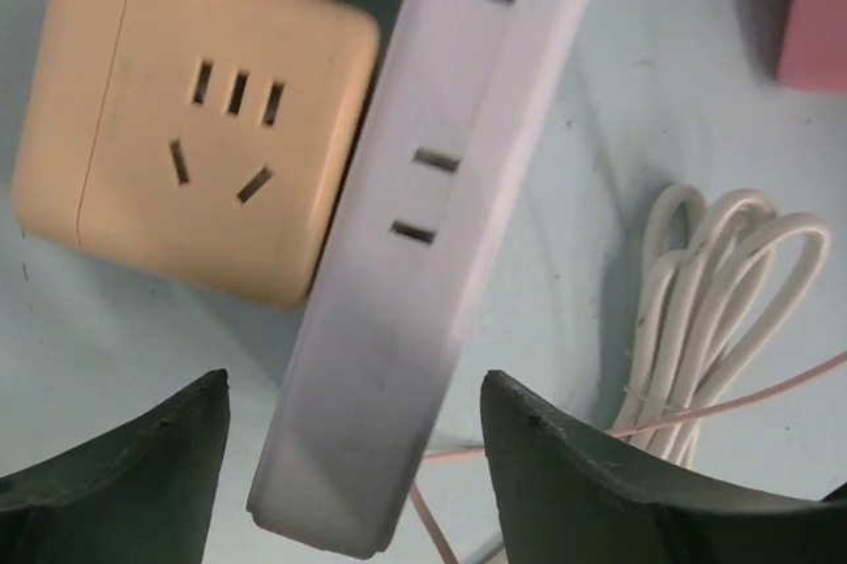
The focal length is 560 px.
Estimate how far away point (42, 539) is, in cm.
6.0
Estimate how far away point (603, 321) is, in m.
0.216
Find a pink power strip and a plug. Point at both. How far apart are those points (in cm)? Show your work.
Pink power strip: at (846, 45), depth ≈ 18.6 cm
Plug: at (196, 97), depth ≈ 9.8 cm
Gap in the image plane ≈ 19.8 cm
Depth gap = 18.6 - 9.8 = 8.8 cm
Total distance = √(gap in the image plane² + depth gap²) = √(19.8² + 8.8²) = 21.7 cm
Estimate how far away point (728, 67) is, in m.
0.205
